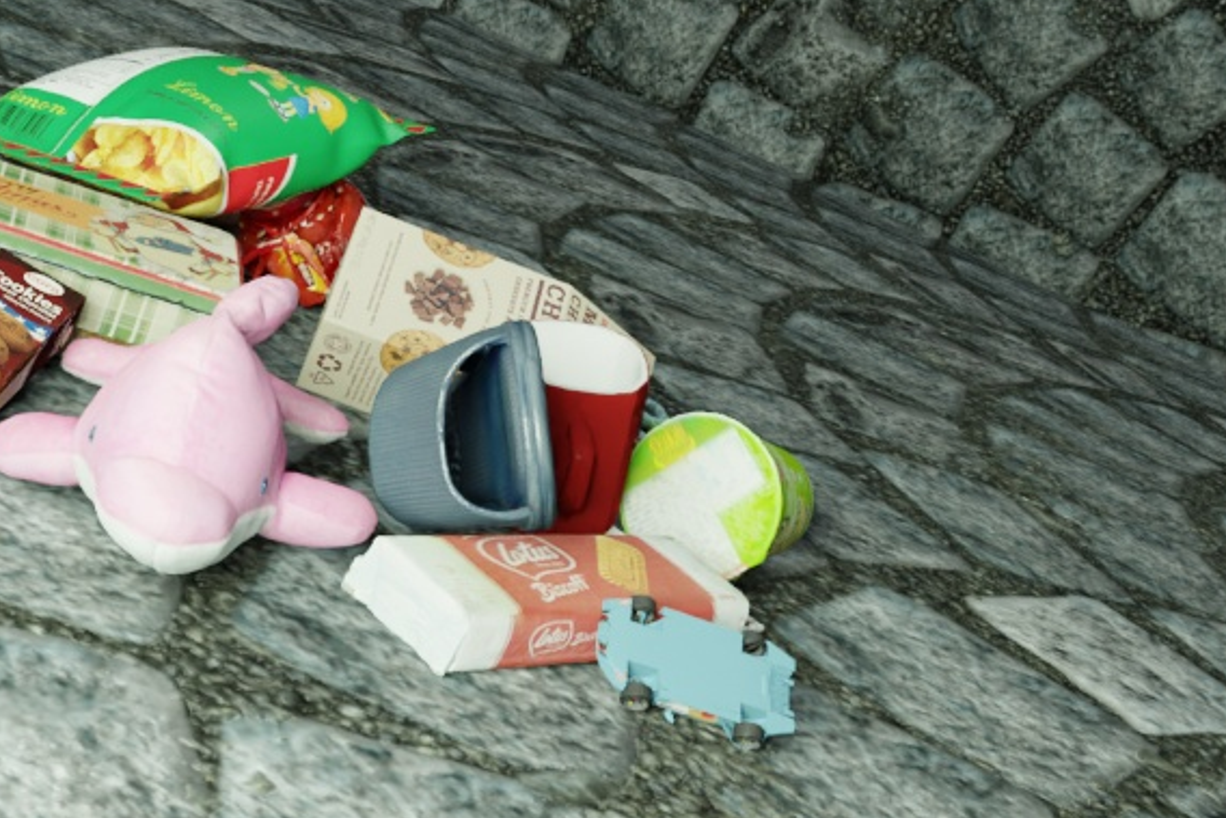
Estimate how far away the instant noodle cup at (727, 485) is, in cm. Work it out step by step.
Edges: (632, 450), (806, 532)
True size parallel to the image plane ≈ 11.4 cm
Size in the image = sqrt((806 - 632)^2 + (532 - 450)^2) = 192 px
Focal length ≈ 1980 px
Depth = focal length * true size / size in the image = 1980 * 11.4 / 192 = 117.6 cm
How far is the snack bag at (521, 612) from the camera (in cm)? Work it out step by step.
Edges: (355, 599), (743, 594)
True size parallel to the image plane ≈ 19.4 cm
Size in the image = sqrt((743 - 355)^2 + (599 - 594)^2) = 388 px
Depth = focal length * true size / size in the image = 1980 * 19.4 / 388 = 99.0 cm
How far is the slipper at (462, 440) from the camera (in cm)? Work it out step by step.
Edges: (478, 331), (478, 533)
True size parallel to the image plane ≈ 10.1 cm
Size in the image = 533 - 331 = 202 px
Depth = focal length * true size / size in the image = 1980 * 10.1 / 202 = 99.0 cm
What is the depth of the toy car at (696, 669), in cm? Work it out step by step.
Edges: (596, 643), (790, 694)
True size parallel to the image plane ≈ 9.7 cm
Size in the image = sqrt((790 - 596)^2 + (694 - 643)^2) = 201 px
Depth = focal length * true size / size in the image = 1980 * 9.7 / 201 = 95.6 cm
